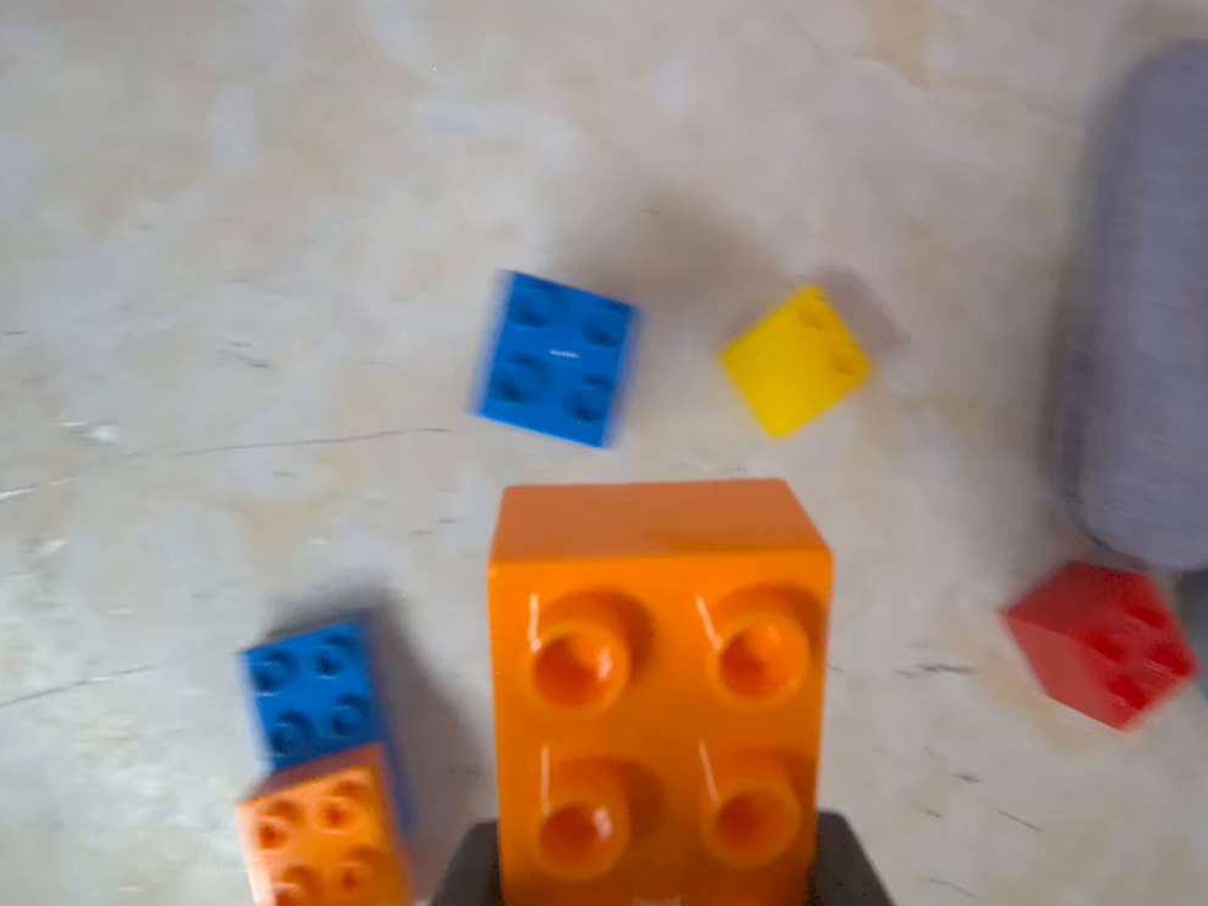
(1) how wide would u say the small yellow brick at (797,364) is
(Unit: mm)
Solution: Approximately 36 millimetres
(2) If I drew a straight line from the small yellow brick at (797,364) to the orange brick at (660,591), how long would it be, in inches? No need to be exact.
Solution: Approximately 7 inches
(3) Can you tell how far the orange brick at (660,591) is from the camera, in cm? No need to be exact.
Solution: Approximately 8 centimetres
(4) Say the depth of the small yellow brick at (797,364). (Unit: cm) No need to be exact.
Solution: Approximately 24 centimetres
